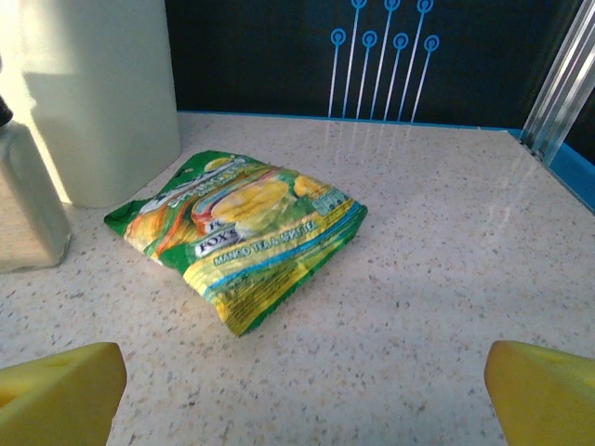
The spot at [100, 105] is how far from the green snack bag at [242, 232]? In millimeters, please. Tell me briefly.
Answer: Somewhere around 137 millimetres.
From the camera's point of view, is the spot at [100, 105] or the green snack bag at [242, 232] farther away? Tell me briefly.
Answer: That's the spot at [100, 105].
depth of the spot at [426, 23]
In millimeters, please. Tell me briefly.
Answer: Approximately 411 millimetres.
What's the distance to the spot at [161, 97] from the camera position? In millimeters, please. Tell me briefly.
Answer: I'd say 306 millimetres.
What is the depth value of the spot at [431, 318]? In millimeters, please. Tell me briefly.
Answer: 221 millimetres or so.
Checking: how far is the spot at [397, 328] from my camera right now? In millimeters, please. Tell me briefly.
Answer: 214 millimetres from the camera.
